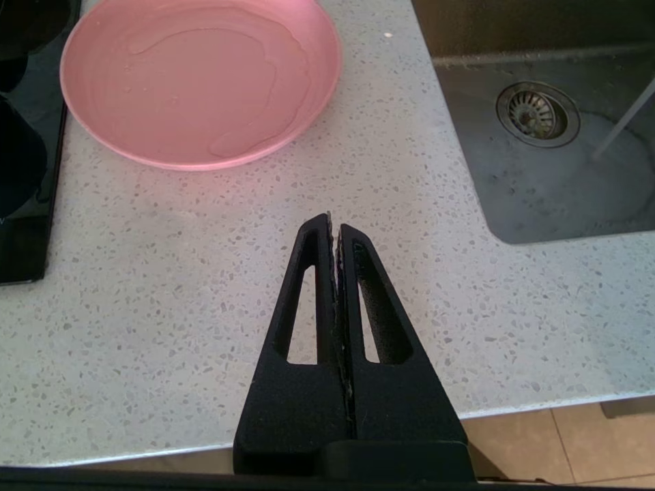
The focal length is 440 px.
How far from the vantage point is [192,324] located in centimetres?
26.5

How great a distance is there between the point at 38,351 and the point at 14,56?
0.830 ft

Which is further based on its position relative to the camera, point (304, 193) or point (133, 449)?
point (304, 193)

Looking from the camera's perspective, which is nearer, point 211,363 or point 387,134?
point 211,363

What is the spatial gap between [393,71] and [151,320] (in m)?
0.273

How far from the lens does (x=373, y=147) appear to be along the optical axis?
0.336m

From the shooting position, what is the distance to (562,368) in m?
0.276

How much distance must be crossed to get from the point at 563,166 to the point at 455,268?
0.420m

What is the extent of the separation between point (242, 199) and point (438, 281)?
0.468 feet

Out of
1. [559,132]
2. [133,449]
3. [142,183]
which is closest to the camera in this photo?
[133,449]

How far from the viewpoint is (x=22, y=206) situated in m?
0.283

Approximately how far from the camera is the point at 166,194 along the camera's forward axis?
302 millimetres

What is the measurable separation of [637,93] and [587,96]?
79mm

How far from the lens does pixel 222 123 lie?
0.327 m

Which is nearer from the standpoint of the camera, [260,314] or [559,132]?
[260,314]

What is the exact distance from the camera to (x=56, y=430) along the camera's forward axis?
0.758 feet

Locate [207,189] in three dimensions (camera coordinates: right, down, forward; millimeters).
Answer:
(-85, -39, 307)

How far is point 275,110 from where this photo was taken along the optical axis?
33.4cm

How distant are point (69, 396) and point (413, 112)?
310mm

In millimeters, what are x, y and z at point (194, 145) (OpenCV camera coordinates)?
(-97, -73, 314)

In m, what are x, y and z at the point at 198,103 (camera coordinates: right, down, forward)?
(-0.099, -0.109, 0.335)

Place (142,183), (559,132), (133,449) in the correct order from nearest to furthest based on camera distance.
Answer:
1. (133,449)
2. (142,183)
3. (559,132)

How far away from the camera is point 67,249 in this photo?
27.7 centimetres
